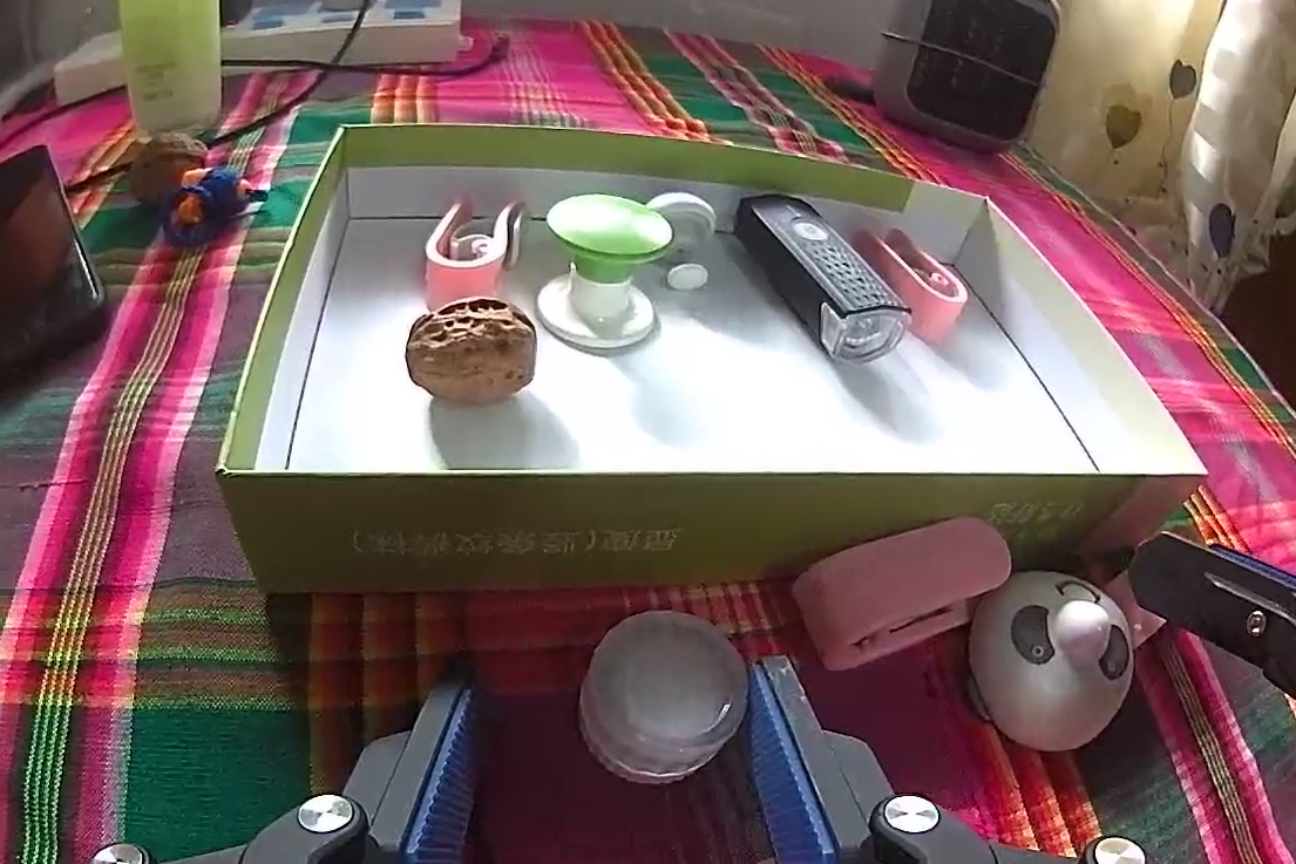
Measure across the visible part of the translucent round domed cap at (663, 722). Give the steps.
Real size ≈ 3.0 cm
Endpoints: (663, 611), (663, 783)
Size in the image = 783 - 611 = 172 px
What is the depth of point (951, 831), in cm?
7.1
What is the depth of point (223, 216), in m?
0.206
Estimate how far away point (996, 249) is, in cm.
23.9
